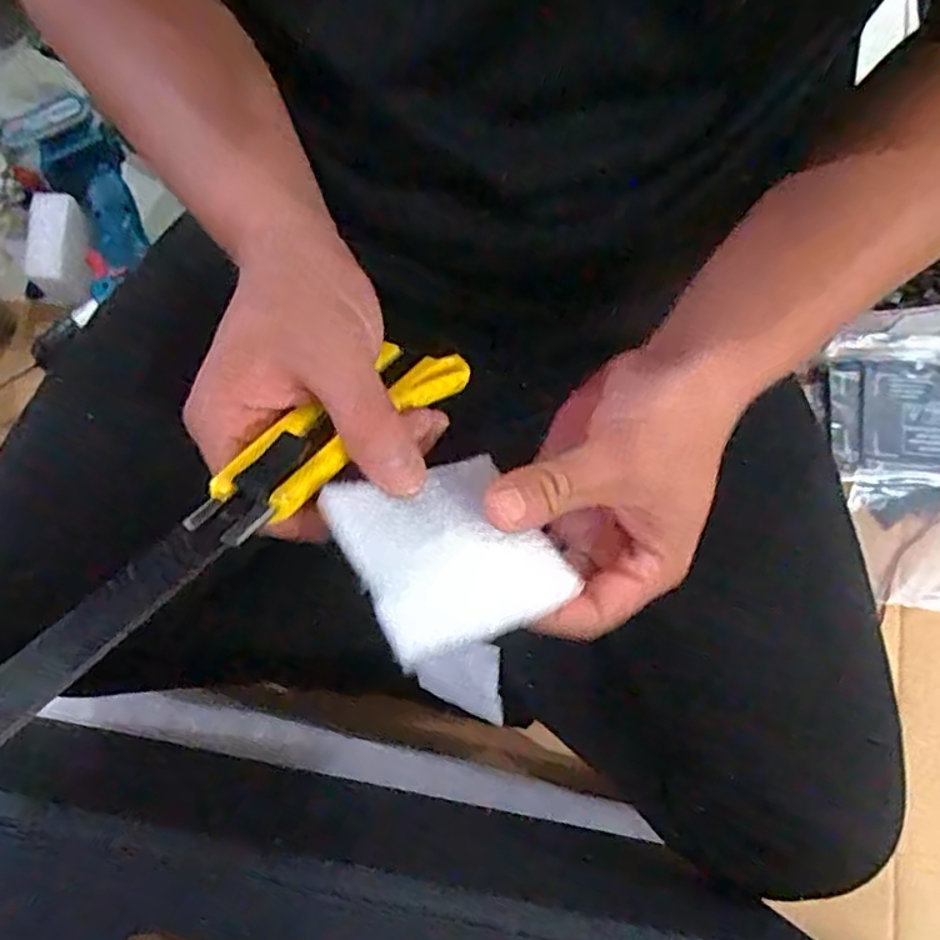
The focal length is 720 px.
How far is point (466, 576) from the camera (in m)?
0.25
